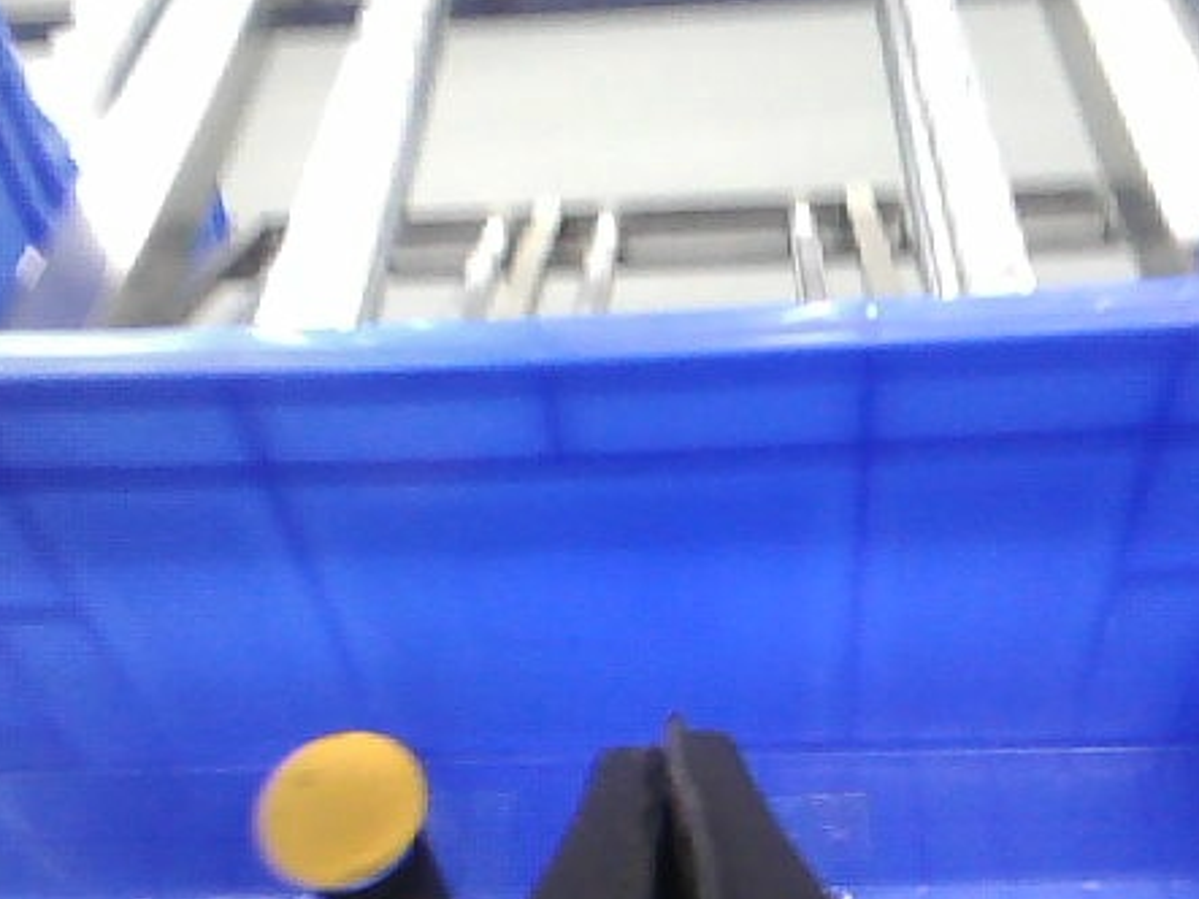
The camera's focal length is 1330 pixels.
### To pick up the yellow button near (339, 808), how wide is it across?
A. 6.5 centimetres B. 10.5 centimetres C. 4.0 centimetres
C. 4.0 centimetres

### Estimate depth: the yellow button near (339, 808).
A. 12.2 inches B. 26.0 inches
A. 12.2 inches

